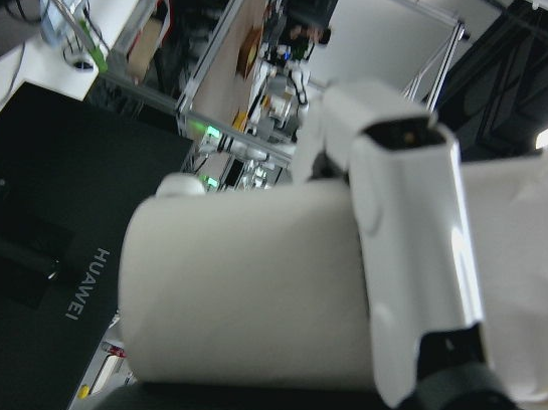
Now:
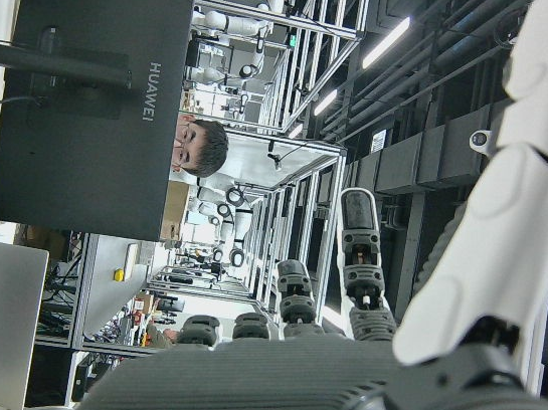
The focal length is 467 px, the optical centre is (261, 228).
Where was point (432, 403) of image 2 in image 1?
on the gripper
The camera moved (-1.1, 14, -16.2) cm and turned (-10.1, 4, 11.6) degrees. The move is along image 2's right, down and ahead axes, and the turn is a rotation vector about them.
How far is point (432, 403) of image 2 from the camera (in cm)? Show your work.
Match in image 1: it moves with the camera, so can't triangulate
Depth by eye ≈ 9.4 cm
